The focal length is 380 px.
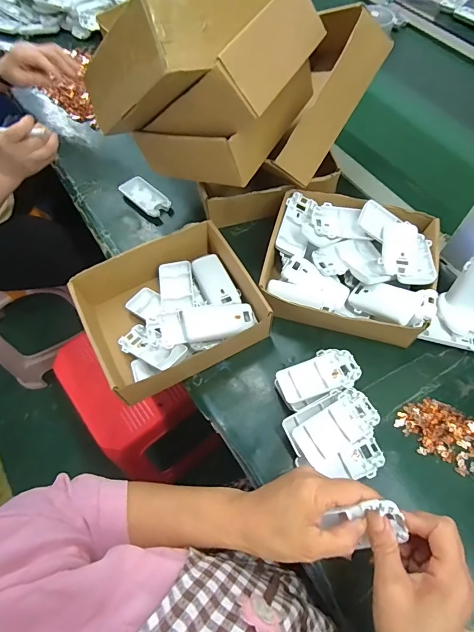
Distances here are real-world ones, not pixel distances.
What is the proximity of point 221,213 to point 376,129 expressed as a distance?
402 millimetres

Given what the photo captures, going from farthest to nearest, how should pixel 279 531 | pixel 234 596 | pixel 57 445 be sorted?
pixel 57 445, pixel 279 531, pixel 234 596

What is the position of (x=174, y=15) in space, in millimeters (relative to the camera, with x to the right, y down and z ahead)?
(-57, -276, 348)

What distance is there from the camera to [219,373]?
0.50 m

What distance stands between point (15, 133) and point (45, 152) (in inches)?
1.94

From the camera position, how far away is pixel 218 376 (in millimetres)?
498

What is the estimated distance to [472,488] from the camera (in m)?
0.42

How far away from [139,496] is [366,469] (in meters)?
0.25

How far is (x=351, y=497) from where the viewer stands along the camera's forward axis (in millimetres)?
324

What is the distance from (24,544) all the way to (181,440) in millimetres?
745

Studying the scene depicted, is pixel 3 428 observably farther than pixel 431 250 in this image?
Yes

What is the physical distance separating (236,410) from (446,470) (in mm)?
250

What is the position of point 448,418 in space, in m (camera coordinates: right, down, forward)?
(0.252, 0.122, 0.452)

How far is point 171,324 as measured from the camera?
0.50 metres

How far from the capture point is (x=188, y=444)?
3.197ft

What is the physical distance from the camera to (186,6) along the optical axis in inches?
13.90

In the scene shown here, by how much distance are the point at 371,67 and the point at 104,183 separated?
466 mm

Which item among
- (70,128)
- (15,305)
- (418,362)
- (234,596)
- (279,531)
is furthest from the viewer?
(15,305)

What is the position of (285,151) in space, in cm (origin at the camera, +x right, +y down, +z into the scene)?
(6.3, -21.5, 49.6)

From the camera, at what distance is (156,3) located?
34.0cm

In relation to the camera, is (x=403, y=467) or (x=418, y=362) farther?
(x=418, y=362)

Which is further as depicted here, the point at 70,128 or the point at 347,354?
the point at 70,128

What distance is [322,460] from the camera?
41.4 cm
